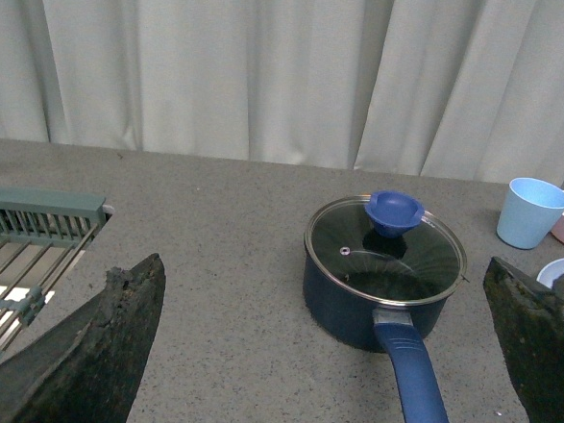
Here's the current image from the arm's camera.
Input: If the gripper was sweeping rightward in the camera view to line up with the knob and stopped now, which describes its error, stopped short or overshot?
Output: Stopped short
Input: Suppose the knob gets flicked horizontally so it leaves the picture as soon as possible. Does it go left or right?
Output: Right
